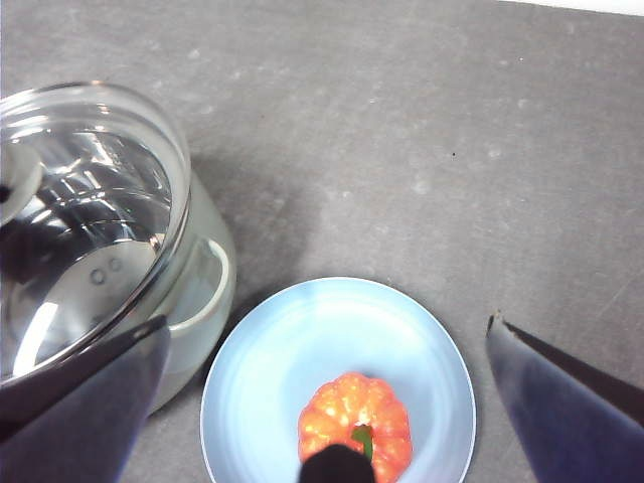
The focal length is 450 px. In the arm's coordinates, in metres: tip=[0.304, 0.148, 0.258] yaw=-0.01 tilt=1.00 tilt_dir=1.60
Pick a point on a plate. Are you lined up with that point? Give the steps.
Plate: at (271, 372)
Where the gripper would land if lowered straight down: (346, 473)
Error right in the picture ≈ -0.060 m
Error up in the picture ≈ 0.073 m
Picture right, in the arm's axes = (cos(yaw), sin(yaw)) = (cos(-0.01), sin(-0.01)) = (1.000, -0.010)
Picture up, in the arm's axes = (-sin(yaw), cos(yaw)) = (0.010, 1.000)
Move = error right × picture right + error up × picture up = -0.060 × (1.000, -0.010) + 0.073 × (0.010, 1.000) = (-0.059, 0.074) m
New position = tip + move = (0.304, 0.148) + (-0.059, 0.074) = (0.245, 0.222) m
Length of the move = √((-0.059)² + 0.074²) = 0.095 m
Lined up (within 0.02 m)? 0.095 ≥ 0.02, so no
